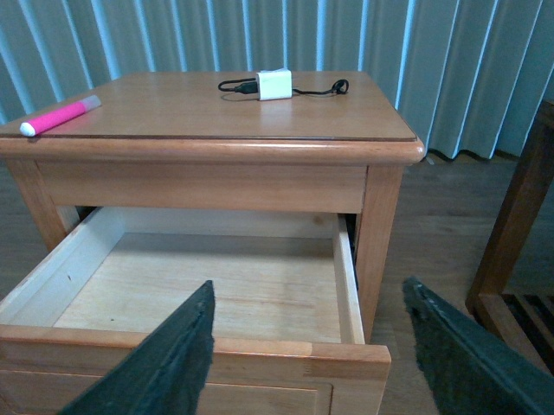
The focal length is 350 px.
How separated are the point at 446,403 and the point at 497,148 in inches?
65.18

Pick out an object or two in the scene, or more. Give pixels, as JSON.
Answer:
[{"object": "drawer", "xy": [218, 350]}]

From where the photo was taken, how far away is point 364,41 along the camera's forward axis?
4.075 ft

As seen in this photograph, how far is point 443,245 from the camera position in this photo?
976 mm

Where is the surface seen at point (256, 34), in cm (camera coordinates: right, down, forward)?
(-7.5, -64.1, 123.5)

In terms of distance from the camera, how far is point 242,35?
122.4 centimetres

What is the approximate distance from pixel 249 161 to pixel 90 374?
0.783ft

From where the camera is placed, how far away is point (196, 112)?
1.438 feet

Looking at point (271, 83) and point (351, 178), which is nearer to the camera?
point (351, 178)

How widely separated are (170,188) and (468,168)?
138.0cm

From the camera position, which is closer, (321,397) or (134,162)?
(321,397)

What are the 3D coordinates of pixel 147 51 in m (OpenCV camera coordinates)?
(-0.468, -0.579, 1.233)

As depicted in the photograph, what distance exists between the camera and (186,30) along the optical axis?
3.984 feet

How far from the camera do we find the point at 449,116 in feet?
4.537

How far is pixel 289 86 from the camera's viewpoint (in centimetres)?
48.7

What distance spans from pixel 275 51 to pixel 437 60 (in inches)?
23.30

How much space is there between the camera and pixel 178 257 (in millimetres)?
506
